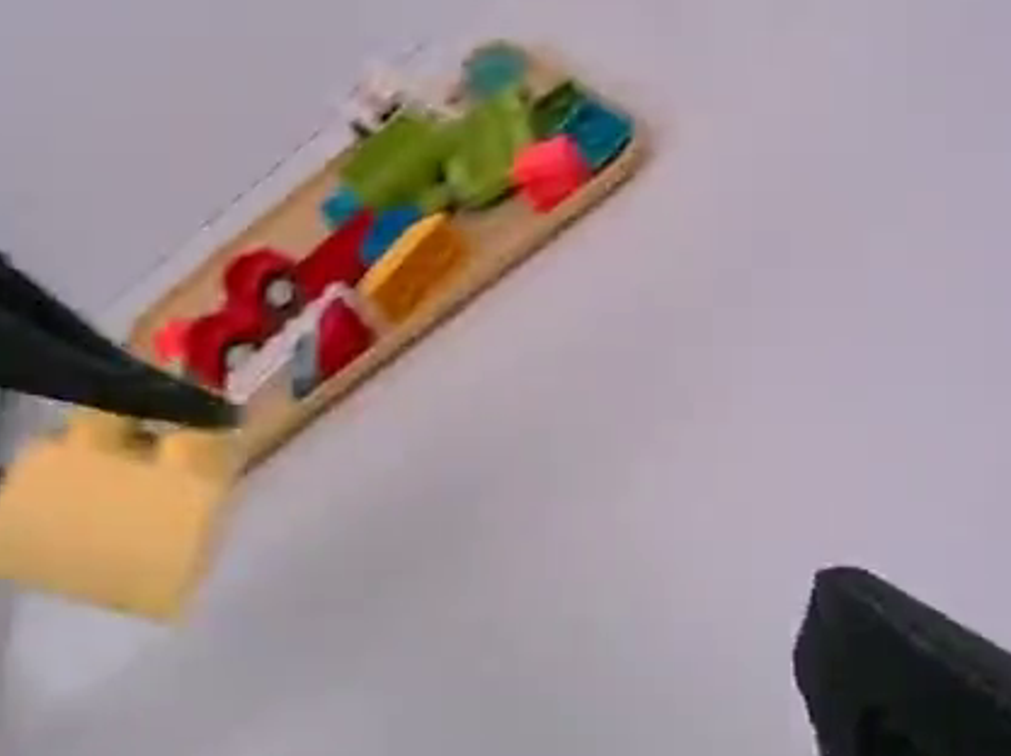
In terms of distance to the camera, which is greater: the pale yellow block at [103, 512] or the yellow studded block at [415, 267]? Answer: yellow studded block
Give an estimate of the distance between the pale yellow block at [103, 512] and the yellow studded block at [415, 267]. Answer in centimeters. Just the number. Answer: 39.0
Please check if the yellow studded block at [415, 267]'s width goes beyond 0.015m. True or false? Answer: True
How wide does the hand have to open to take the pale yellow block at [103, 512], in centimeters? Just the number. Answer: 3.4
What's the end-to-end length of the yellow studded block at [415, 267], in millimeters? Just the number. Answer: 64
